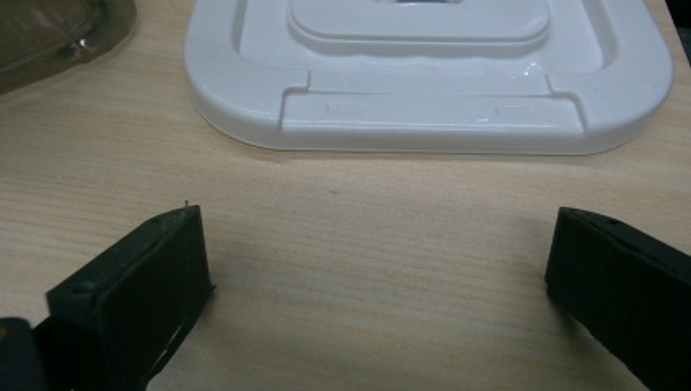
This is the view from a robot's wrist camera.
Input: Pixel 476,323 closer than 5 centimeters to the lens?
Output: no
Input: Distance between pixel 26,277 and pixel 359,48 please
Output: approximately 12.2 centimeters
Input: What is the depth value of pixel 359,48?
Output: approximately 12.5 centimeters
